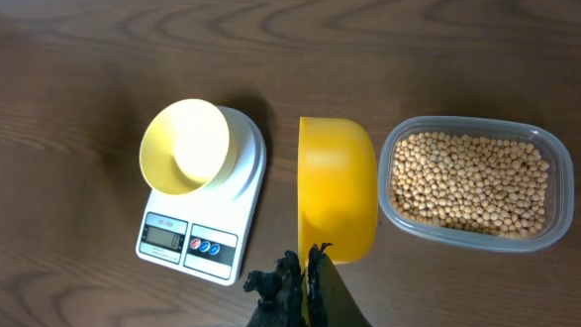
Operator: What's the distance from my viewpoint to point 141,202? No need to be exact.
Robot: approximately 47 centimetres
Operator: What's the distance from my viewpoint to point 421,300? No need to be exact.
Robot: approximately 34 centimetres
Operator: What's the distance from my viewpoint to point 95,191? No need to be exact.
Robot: approximately 50 centimetres
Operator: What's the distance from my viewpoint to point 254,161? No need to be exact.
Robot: approximately 40 centimetres
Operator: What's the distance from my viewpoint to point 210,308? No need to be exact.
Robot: approximately 40 centimetres
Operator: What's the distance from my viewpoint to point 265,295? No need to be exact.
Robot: approximately 7 centimetres
